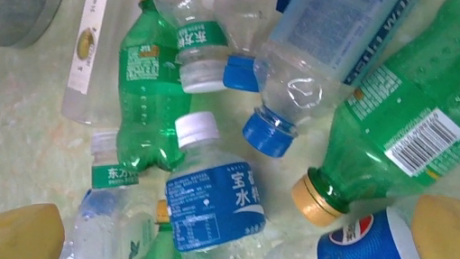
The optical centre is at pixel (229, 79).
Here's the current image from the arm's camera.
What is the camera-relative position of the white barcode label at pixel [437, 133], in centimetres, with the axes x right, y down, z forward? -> (9.3, 2.4, 15.6)
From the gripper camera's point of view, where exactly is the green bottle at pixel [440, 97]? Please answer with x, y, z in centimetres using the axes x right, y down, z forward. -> (9.4, 0.8, 15.5)
